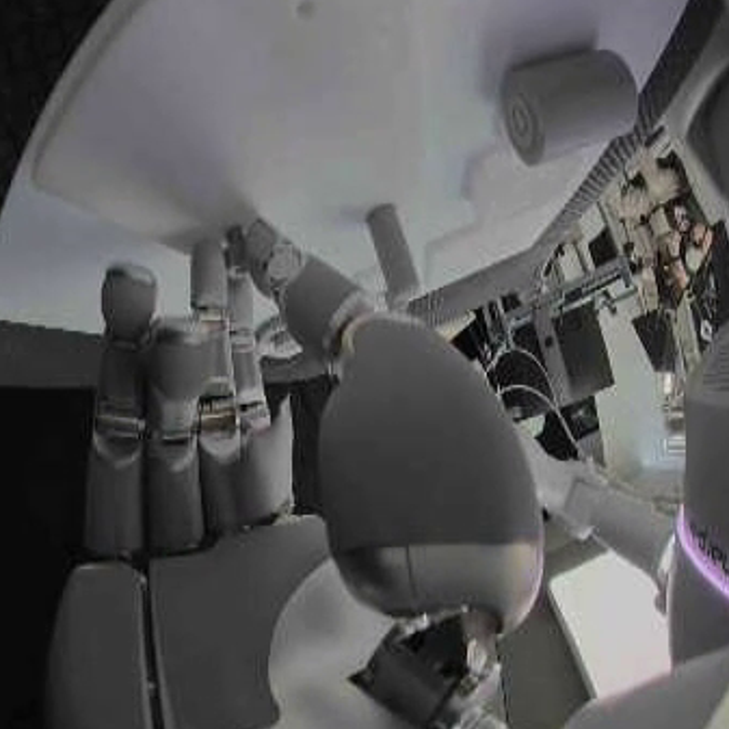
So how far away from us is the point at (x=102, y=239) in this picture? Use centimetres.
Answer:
That's 8.2 centimetres.
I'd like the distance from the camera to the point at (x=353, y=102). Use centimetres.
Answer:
That's 7.8 centimetres.
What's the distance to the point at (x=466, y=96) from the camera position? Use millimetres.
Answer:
Depth: 100 millimetres.
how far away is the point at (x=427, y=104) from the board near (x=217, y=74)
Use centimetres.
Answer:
Around 8.1 centimetres, point to point.
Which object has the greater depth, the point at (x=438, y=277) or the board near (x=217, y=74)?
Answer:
My answer is the point at (x=438, y=277).
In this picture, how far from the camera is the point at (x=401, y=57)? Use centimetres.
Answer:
Maybe 6.9 centimetres.
